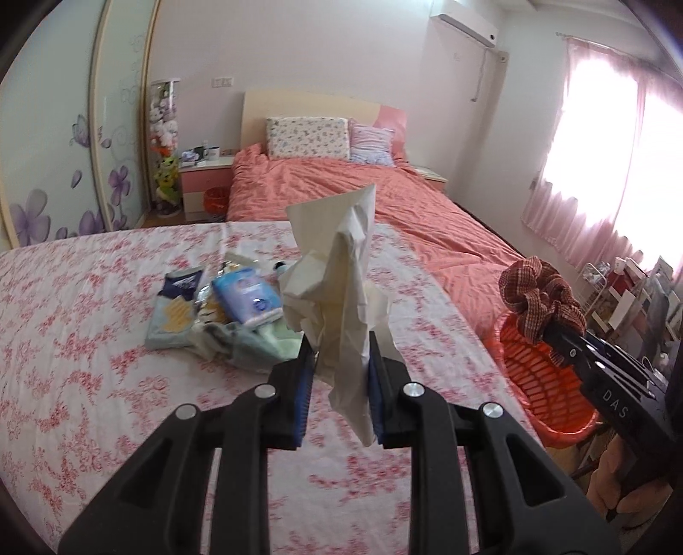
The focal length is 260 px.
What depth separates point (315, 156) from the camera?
184.6 cm

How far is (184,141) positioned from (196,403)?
225.0 centimetres

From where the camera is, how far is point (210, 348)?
8.61 inches

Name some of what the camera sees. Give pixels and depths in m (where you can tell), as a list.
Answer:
- floral table [86,363]
- blue tissue pack [248,299]: 0.252 m
- basket [538,384]: 0.412 m
- pink bed [384,201]: 1.428 m
- scrunchie [538,295]: 0.145 m
- crumpled white tissue [337,273]: 0.094 m

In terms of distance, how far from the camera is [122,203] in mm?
1307

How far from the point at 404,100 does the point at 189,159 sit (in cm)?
197.9

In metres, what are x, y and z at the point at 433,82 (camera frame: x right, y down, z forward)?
(0.941, -1.971, 1.965)

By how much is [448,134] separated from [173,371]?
10.114ft

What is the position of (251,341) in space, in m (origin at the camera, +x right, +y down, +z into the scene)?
(-0.078, 0.055, 0.217)

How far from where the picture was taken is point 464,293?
80.6 cm

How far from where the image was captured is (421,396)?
0.069 m

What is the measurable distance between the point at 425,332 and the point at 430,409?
0.267 m

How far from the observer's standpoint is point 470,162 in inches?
105.42

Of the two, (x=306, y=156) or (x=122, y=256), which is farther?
(x=306, y=156)

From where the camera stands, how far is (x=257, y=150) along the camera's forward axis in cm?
170.4

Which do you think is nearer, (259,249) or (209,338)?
(209,338)

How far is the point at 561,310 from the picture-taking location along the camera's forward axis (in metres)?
0.140
